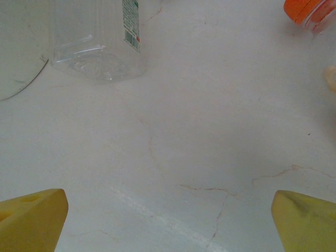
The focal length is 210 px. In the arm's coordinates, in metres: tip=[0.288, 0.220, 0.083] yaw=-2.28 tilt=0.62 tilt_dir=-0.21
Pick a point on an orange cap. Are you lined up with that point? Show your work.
Orange cap: pixel (310, 11)
Where the gripper would land if it went straight down: (198, 176)
Error right in the image ~ 0.068 m
Error up in the image ~ 0.096 m
Image right, in the arm's axes = (cos(yaw), sin(yaw)) = (cos(-2.28), sin(-2.28)) = (-0.651, -0.759)
Image up, in the arm's axes = (-sin(yaw), cos(yaw)) = (0.759, -0.651)
Move = error right * image right + error up * image up = 0.068 * (-0.651, -0.759) + 0.096 * (0.759, -0.651) = (0.029, -0.114) m
New position = tip + move = (0.288, 0.220) + (0.029, -0.114) = (0.317, 0.106) m
Distance to move = sqrt(0.029**2 + (-0.114)**2) = 0.118 m
Lined up (within 0.02 m)? 0.118 >= 0.02, so no
